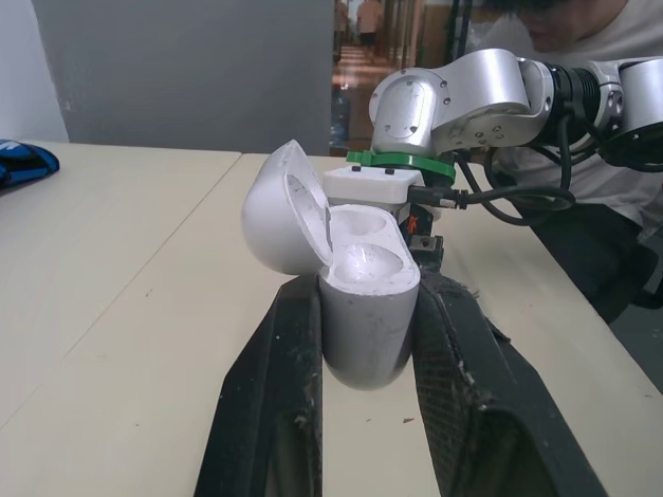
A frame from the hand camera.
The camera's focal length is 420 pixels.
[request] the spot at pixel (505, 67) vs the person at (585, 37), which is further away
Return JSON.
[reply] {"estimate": "person at (585, 37)"}
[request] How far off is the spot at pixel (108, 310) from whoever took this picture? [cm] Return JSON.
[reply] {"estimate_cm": 30.9}
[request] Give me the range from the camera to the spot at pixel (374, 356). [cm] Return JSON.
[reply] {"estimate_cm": 8.4}
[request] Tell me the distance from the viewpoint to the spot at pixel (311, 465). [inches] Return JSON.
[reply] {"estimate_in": 2.4}
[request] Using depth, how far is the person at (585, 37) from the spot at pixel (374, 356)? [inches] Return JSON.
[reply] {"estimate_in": 34.8}
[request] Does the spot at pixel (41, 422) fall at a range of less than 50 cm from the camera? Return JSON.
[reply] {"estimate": true}
